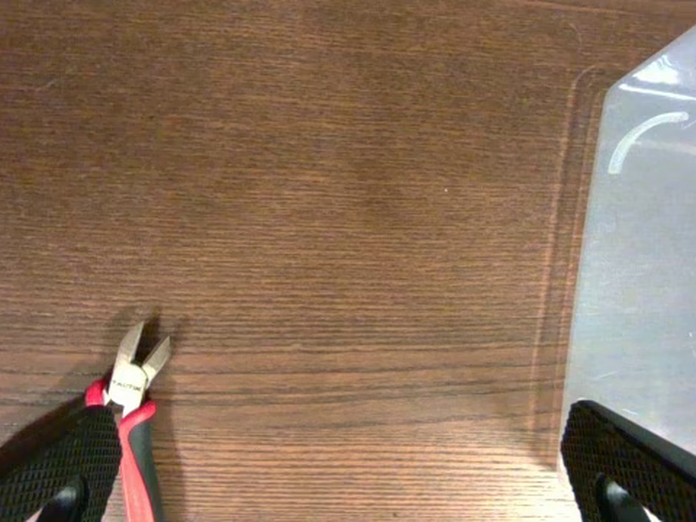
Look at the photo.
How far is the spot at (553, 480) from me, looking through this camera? 18.6 cm
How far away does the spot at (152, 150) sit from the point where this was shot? 17.8 cm
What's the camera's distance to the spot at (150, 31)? 17.9 cm
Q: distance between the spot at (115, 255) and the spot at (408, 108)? 12.6 cm
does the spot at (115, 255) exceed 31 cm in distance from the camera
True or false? False
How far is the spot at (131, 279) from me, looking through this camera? 17.6 cm
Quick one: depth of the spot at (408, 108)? 18.5 cm
